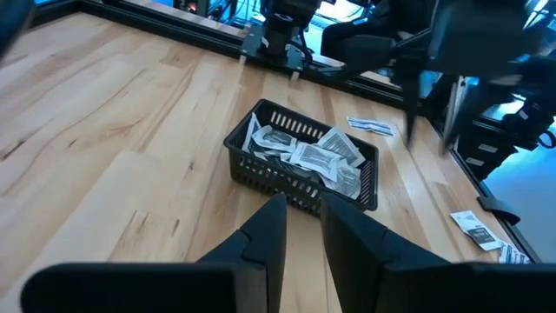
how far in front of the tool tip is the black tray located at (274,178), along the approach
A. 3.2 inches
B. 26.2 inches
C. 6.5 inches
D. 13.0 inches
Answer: C.
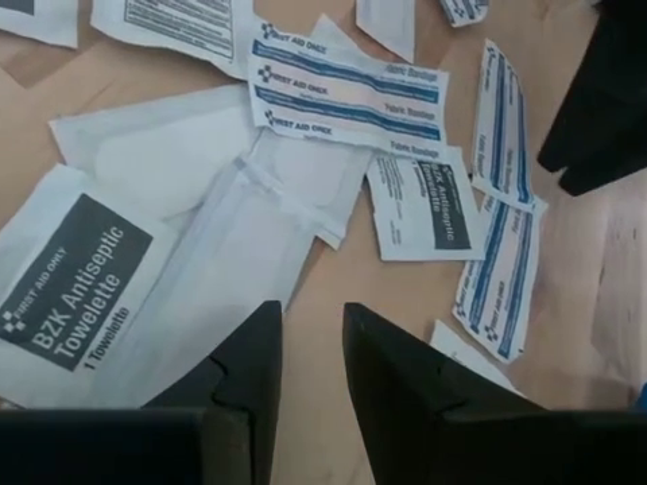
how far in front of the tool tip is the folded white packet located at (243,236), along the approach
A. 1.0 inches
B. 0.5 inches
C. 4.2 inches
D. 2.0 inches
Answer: A.
